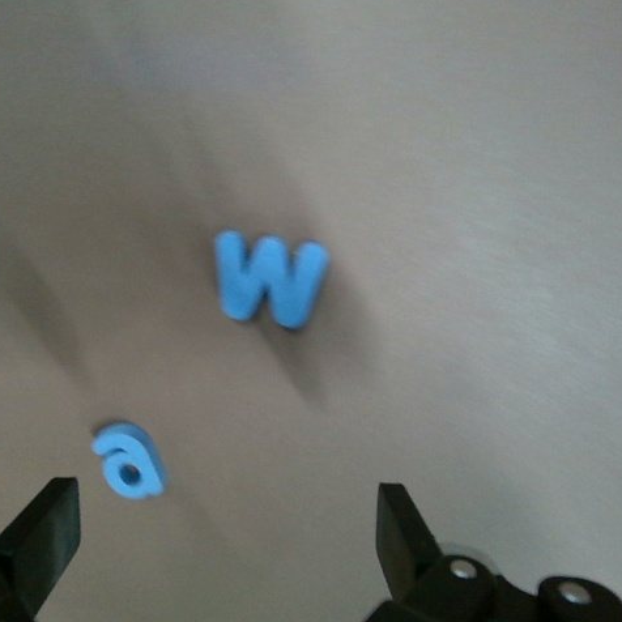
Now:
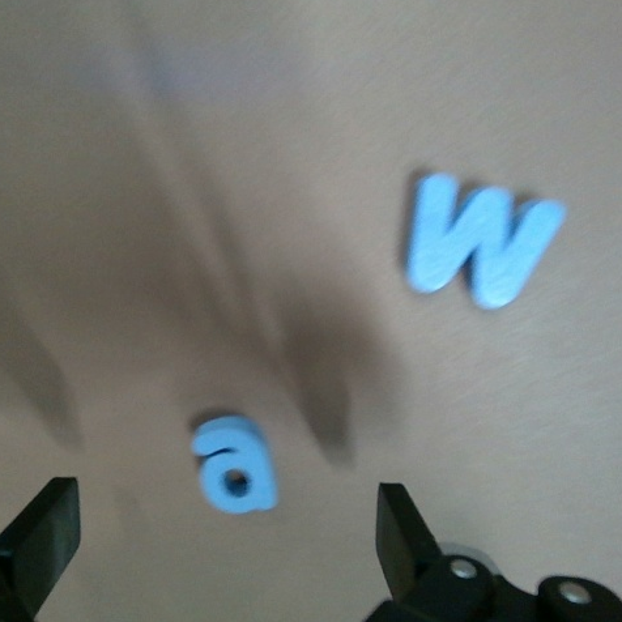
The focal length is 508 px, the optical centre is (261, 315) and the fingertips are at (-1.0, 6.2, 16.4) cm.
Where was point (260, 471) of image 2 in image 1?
[148, 467]
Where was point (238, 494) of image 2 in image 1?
[133, 483]
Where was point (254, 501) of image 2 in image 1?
[144, 489]
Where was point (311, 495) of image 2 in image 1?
[192, 483]
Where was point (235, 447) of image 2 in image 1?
[127, 448]
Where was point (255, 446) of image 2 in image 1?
[139, 446]
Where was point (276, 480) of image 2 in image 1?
[161, 473]
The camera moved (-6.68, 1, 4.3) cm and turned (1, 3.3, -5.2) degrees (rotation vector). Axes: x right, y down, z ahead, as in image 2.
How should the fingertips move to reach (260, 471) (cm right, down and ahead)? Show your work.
In image 1: (148, 467)
Lens distortion: small
With the camera's turn undone = (148, 467) rotated by (-1, -3.3, 5.2) degrees = (102, 467)
Shift in x = 102 - 260 = -158 px
Pixels from centre = 102 - 261 = -159 px
Depth = (focal length * move right - pixels from centre * move ahead) / shift = (508 * (-6.68) - (-159) * 4.3) / (-158) = (-3393.44 - (-683.7)) / (-158) = -2709.74 / (-158) = 17.2 cm
Right of the camera = (x - centre x) * depth / focal length = (260 - 261) * 17.2 / 508 = 0.0 cm
Down from the camera = (y - centre y) * depth / focal length = (471 - 315) * 17.2 / 508 = 5.3 cm
From the fingertips = (right, down, depth) - fingertips = (0.0, 5.3, 17.2) - (-1.0, 6.2, 16.4) = (1.0, -0.9, 0.8) cm
Would the fingertips close on that exact spot? maybe
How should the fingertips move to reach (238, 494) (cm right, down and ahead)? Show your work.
In image 1: (133, 483)
Lens distortion: small
With the camera's turn undone = (133, 483) rotated by (-1, -3.3, 5.2) degrees = (85, 482)
Shift in x = 85 - 238 = -153 px
Pixels from centre = 85 - 261 = -176 px
Depth = (focal length * move right - pixels from centre * move ahead) / shift = (508 * (-6.68) - (-176) * 4.3) / (-153) = (-3393.44 - (-756.8)) / (-153) = -2636.64 / (-153) = 17.2 cm
Right of the camera = (x - centre x) * depth / focal length = (238 - 261) * 17.2 / 508 = -0.8 cm
Down from the camera = (y - centre y) * depth / focal length = (494 - 315) * 17.2 / 508 = 6.1 cm
From the fingertips = (right, down, depth) - fingertips = (-0.8, 6.1, 17.2) - (-1.0, 6.2, 16.4) = (0.2, -0.1, 0.8) cm
Would the fingertips close on that exact spot? maybe
